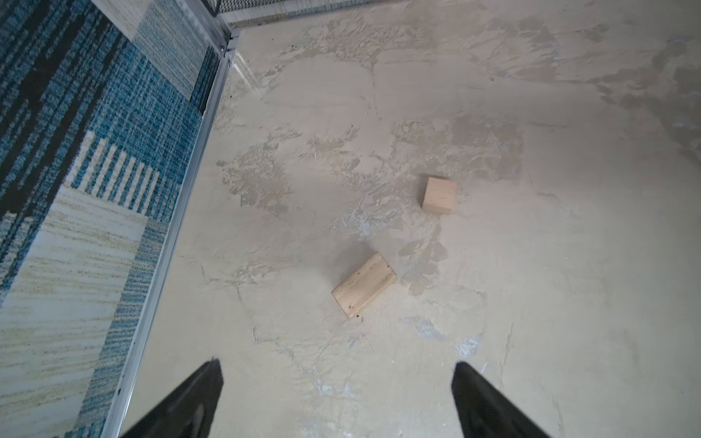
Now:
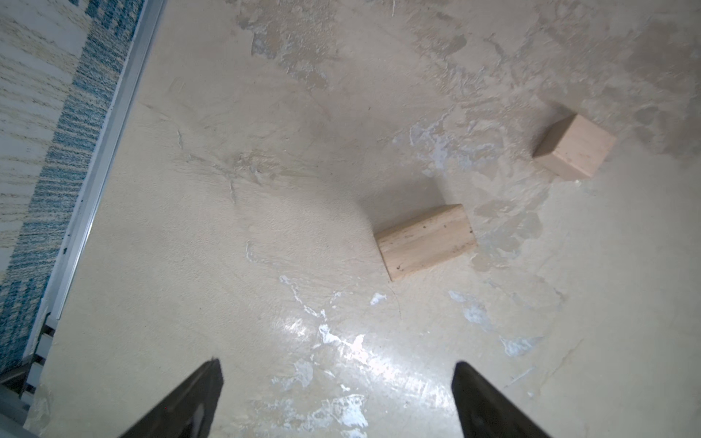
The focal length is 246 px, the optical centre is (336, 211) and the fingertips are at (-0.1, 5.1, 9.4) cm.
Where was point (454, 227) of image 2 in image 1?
[376, 266]
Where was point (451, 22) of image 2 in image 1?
[348, 153]
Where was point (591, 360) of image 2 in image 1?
[528, 339]
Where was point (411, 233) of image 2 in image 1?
[351, 280]
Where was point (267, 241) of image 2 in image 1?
[266, 323]
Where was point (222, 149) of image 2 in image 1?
[229, 268]
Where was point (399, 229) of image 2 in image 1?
[344, 280]
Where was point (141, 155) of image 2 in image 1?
[177, 290]
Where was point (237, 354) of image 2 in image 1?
[256, 430]
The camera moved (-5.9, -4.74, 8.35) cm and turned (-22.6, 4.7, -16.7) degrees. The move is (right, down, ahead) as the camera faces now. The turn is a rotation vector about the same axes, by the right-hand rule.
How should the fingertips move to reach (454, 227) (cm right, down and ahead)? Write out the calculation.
Match in image 1: (376, 266)
Lens distortion: small
Without the rotation = (376, 266) rotated by (22.6, -4.7, 16.7) degrees = (352, 175)
Disparity in x = 352 - 454 = -102 px
Pixels from centre = 352 - 336 = 16 px
Depth = (focal length · move right - pixels from centre · move ahead) / disparity = (246 · (-5.9) - 16 · 8.35) / (-102) = (-1451.4 - 133.6) / (-102) = -1585 / (-102) = 15.5 cm
Right of the camera = (x - centre x) · depth / focal length = (454 - 336) · 15.5 / 246 = 7.4 cm
Down from the camera = (y - centre y) · depth / focal length = (227 - 211) · 15.5 / 246 = 1.0 cm
Offset = (right, down, depth) - fingertips = (7.4, 1.0, 15.5) - (-0.1, 5.1, 9.4) = (7.5, -4.1, 6.1) cm
Is that point where the fingertips would close? no
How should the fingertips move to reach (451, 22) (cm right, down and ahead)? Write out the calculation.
Match in image 1: (348, 153)
Lens distortion: small
Without the rotation = (348, 153) rotated by (22.6, -4.7, 16.7) degrees = (363, 40)
Disparity in x = 363 - 451 = -88 px
Pixels from centre = 363 - 336 = 27 px
Depth = (focal length · move right - pixels from centre · move ahead) / disparity = (246 · (-5.9) - 27 · 8.35) / (-88) = (-1451.4 - 225.45) / (-88) = -1676.85 / (-88) = 19.1 cm
Right of the camera ≈ 9.0 cm
Down from the camera ≈ -13.8 cm
Offset = (right, down, depth) - fingertips = (9.0, -13.8, 19.1) - (-0.1, 5.1, 9.4) = (9.1, -18.9, 9.7) cm
Is that point where the fingertips would close? no
